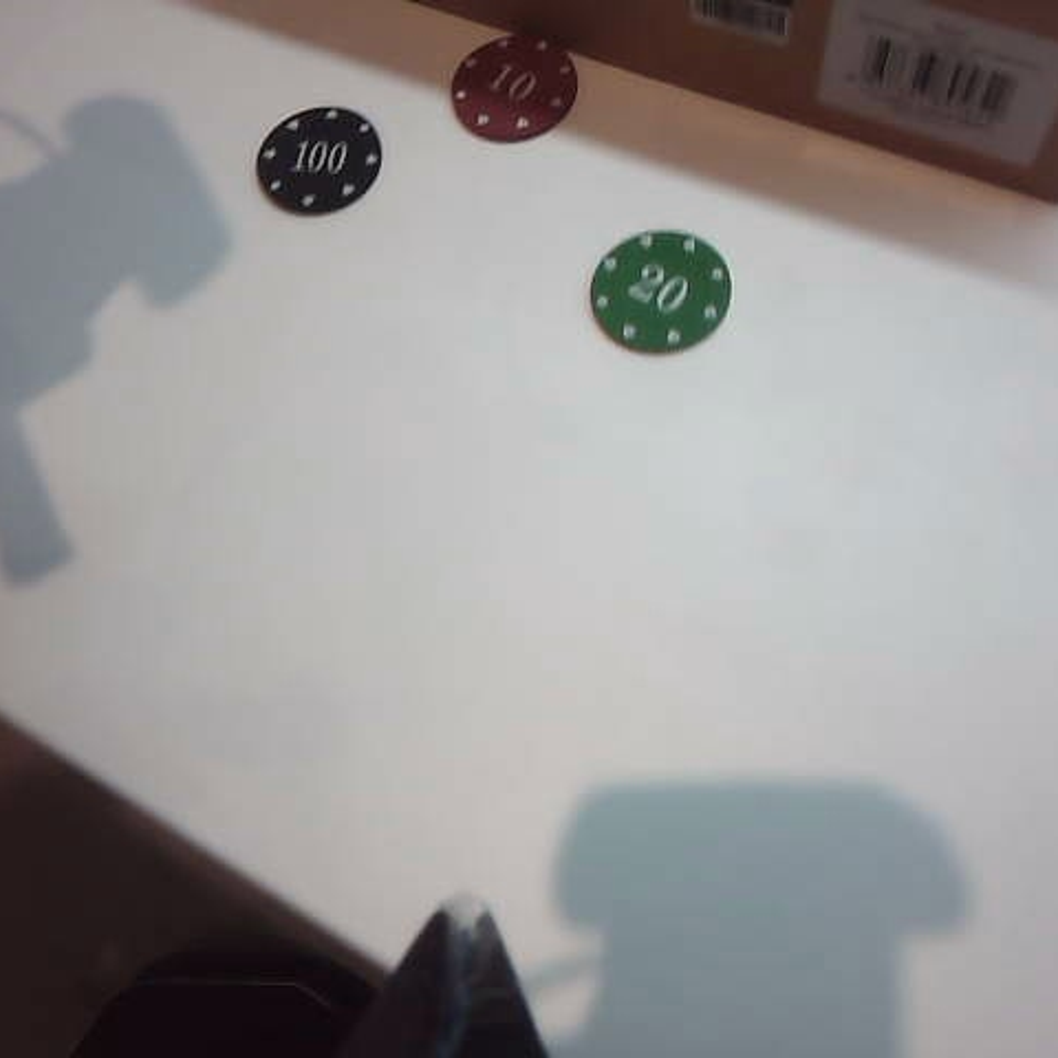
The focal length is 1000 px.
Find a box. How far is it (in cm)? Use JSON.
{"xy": [1010, 93], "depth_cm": 24.7}
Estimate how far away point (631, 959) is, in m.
0.219
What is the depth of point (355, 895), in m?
0.231
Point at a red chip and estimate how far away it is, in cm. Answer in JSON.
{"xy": [514, 87], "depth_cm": 30.4}
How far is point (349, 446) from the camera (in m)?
0.272
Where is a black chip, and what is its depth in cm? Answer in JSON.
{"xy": [318, 159], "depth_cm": 30.3}
